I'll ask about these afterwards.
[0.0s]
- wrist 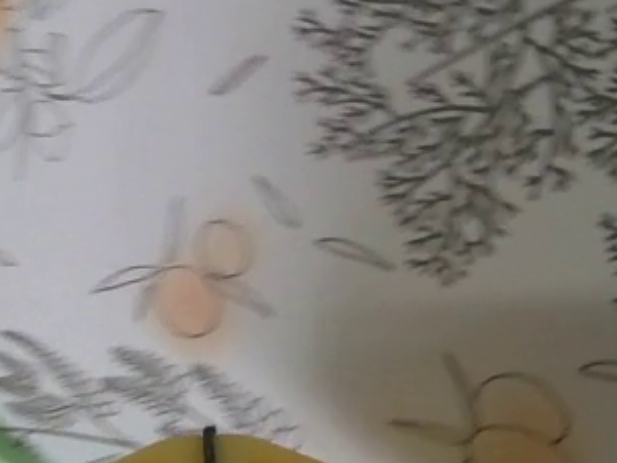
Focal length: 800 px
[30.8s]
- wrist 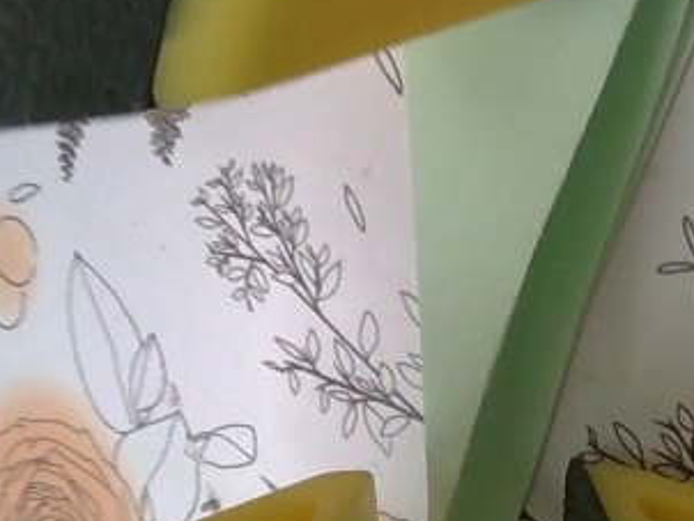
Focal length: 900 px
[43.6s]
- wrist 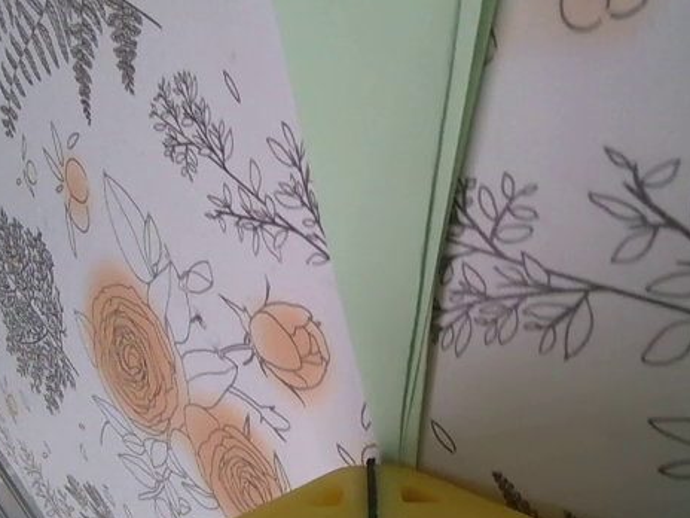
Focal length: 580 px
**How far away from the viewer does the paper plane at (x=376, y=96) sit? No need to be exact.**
3 inches

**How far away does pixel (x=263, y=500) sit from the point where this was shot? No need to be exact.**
5 inches

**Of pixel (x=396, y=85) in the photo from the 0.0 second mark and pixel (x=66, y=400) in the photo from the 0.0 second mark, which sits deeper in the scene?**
pixel (x=66, y=400) in the photo from the 0.0 second mark

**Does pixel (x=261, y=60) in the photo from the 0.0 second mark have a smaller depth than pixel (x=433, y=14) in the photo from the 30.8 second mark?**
no

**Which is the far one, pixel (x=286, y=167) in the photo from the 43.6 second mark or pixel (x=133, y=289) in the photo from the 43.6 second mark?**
pixel (x=133, y=289) in the photo from the 43.6 second mark

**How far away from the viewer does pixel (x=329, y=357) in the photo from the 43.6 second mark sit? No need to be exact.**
4 inches

